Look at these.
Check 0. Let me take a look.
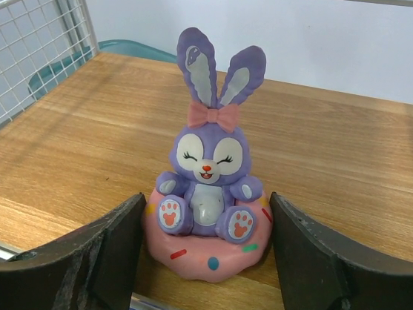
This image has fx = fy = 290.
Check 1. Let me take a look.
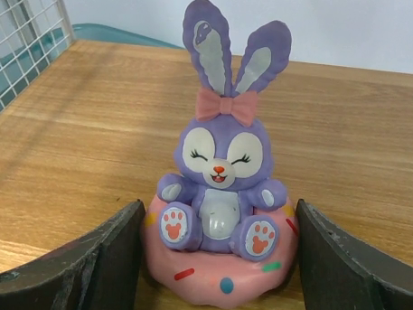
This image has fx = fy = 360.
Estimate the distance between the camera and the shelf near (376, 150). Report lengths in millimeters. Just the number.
183
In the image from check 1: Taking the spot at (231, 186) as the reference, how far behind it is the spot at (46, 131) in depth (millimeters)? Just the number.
81
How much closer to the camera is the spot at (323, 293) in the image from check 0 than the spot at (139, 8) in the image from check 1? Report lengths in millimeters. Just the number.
539
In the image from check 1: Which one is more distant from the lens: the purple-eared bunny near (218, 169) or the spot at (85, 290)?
purple-eared bunny near (218, 169)
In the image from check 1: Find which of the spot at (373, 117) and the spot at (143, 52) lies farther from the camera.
spot at (143, 52)
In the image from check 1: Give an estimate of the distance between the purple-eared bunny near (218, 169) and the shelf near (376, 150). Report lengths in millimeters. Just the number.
104
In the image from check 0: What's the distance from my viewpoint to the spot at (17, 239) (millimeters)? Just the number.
149
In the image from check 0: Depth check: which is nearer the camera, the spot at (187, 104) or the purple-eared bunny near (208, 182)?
purple-eared bunny near (208, 182)
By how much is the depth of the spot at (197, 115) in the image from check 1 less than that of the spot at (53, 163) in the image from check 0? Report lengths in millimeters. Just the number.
58
